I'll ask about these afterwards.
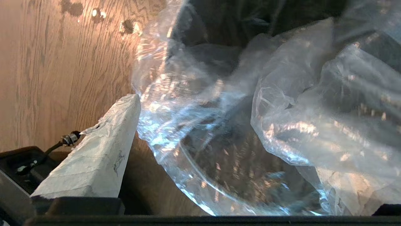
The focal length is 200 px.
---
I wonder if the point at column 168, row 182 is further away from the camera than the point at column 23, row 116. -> No.
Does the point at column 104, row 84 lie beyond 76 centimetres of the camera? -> No.
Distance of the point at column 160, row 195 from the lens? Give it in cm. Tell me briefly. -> About 57.3 centimetres from the camera.
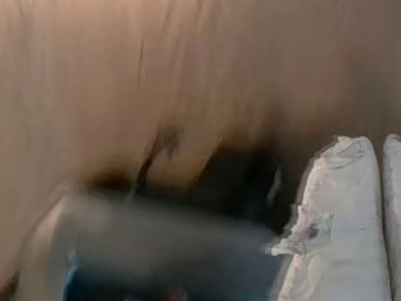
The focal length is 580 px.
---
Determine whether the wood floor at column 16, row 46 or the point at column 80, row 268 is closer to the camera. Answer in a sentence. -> That would be the point at column 80, row 268.
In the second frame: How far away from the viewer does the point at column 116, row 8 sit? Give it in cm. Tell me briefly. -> Roughly 84.9 centimetres.
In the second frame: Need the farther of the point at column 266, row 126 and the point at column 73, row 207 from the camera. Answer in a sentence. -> The point at column 266, row 126, it's more distant.
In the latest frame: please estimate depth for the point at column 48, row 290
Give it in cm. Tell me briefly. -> Looks like 70.0 centimetres.
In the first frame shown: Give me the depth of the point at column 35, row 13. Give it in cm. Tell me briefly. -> Around 61.8 centimetres.
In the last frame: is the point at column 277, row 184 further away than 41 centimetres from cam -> Yes.
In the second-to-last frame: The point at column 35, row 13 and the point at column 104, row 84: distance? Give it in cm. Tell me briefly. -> Around 32.8 centimetres, point to point.
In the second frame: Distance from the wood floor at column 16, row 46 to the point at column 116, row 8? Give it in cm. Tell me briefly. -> About 19.6 centimetres.
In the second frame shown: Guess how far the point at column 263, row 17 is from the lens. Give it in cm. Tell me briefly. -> About 74.1 centimetres from the camera.
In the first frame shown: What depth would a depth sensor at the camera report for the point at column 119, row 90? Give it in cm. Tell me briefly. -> Approximately 56.2 centimetres.
